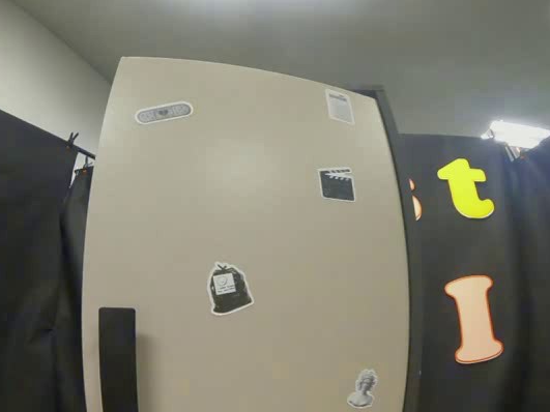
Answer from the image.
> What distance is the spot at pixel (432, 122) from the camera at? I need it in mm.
2659 mm
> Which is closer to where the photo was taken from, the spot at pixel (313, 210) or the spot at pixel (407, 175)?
the spot at pixel (313, 210)
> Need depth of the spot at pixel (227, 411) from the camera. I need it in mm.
250 mm
